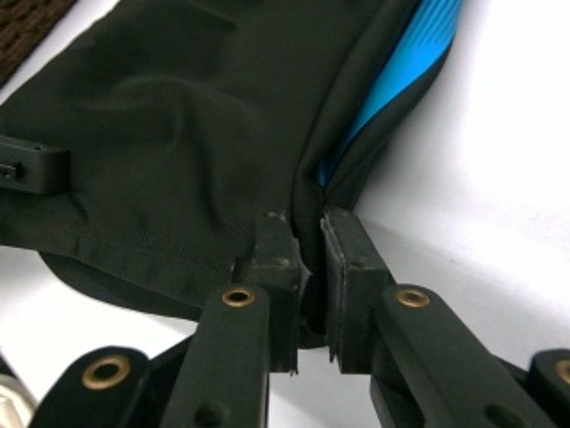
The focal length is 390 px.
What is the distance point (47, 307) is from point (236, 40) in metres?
0.16

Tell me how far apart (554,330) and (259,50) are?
0.505 feet

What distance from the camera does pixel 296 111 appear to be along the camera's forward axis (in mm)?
160

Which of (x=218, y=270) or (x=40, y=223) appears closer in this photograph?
(x=218, y=270)

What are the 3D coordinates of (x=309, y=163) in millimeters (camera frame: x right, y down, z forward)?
(7, -16, 120)

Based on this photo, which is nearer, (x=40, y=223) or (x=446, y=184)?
(x=446, y=184)

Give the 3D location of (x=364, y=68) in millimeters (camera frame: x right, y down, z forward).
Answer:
(27, -49, 131)

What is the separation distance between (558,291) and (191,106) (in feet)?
0.51

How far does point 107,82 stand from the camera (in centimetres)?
18.7

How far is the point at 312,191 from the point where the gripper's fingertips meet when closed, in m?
0.01

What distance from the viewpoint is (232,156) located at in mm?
163

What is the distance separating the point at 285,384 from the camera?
0.13 m

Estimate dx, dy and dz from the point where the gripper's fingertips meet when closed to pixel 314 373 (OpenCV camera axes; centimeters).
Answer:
(0.4, 4.5, 1.3)

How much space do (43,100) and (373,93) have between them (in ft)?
0.50

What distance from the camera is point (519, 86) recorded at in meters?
0.14

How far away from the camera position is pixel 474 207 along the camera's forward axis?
12.9cm

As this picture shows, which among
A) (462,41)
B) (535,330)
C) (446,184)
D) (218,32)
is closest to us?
(535,330)

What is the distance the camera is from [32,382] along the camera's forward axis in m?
0.17

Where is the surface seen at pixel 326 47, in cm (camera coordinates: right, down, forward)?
(1.8, -7.1, 16.5)

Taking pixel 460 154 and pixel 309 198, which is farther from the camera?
pixel 460 154

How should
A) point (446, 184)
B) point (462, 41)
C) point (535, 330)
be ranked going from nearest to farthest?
point (535, 330) → point (446, 184) → point (462, 41)

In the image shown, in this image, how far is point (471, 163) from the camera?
0.448 feet

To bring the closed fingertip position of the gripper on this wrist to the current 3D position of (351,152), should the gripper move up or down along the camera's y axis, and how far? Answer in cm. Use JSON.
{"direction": "up", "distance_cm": 2.5}

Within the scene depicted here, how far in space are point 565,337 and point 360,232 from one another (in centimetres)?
6.6

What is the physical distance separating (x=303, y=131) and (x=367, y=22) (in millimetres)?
54

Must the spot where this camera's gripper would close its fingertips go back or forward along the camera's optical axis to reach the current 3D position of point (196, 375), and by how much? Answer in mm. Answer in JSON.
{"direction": "back", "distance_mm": 61}

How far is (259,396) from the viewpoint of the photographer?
1.92 inches
